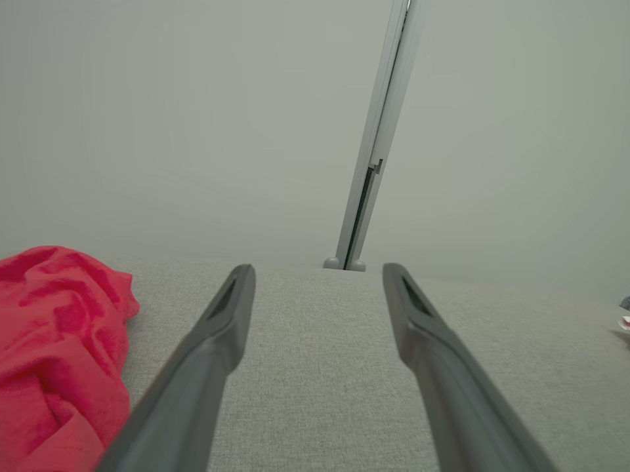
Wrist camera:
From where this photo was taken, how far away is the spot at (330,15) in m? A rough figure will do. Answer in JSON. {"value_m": 0.62}
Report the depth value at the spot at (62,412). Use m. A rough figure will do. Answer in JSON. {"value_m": 0.16}
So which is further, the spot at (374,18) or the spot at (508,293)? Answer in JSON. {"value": "spot at (374,18)"}
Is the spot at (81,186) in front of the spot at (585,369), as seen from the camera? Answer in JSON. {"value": false}
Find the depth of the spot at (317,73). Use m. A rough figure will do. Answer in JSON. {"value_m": 0.66}
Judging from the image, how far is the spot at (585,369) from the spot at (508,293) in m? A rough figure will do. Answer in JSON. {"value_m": 0.19}
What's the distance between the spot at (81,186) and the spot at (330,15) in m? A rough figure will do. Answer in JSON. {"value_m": 0.61}
